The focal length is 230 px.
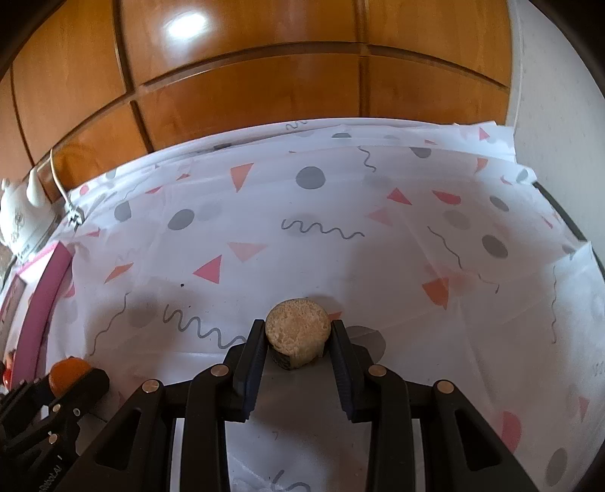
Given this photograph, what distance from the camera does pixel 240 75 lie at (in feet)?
0.867

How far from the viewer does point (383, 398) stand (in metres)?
0.062

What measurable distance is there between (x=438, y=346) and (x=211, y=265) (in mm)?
168

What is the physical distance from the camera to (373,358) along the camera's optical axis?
114 millimetres

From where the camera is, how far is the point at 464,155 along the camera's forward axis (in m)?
0.223

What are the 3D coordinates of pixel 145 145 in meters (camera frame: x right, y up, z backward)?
(-0.279, 0.217, -0.321)

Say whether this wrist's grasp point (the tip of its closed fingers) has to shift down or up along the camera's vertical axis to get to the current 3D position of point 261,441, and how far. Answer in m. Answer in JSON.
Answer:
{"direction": "down", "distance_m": 0.051}

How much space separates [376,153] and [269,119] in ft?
0.668

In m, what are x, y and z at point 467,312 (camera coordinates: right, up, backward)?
(0.114, -0.032, -0.122)

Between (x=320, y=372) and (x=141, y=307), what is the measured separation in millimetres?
140

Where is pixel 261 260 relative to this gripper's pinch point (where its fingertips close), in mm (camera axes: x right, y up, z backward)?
(-28, 39, -43)

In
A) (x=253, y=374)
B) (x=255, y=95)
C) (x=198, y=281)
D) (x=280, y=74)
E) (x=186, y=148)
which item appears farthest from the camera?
(x=186, y=148)

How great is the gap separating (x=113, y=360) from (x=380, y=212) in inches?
9.88

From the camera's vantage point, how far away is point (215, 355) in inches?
4.86

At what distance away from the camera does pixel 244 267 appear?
170 mm

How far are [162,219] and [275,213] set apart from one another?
0.424 ft

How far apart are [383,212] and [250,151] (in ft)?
0.677

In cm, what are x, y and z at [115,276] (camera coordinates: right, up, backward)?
(-17.5, -1.2, -17.4)

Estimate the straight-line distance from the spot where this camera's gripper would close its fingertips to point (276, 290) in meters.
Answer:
0.034

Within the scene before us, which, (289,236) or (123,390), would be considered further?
(289,236)

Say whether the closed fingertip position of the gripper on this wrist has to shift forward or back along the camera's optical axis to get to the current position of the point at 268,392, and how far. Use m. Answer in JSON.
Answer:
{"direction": "back", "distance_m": 0.022}

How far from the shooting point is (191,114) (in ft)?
0.984

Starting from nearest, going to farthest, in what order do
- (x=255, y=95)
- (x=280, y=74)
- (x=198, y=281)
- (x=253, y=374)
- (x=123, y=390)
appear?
(x=253, y=374) < (x=123, y=390) < (x=198, y=281) < (x=280, y=74) < (x=255, y=95)

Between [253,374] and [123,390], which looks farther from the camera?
[123,390]

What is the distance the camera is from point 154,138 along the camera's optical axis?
31.6 cm

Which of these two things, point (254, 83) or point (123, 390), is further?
point (254, 83)

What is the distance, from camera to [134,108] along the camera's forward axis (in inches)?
10.41
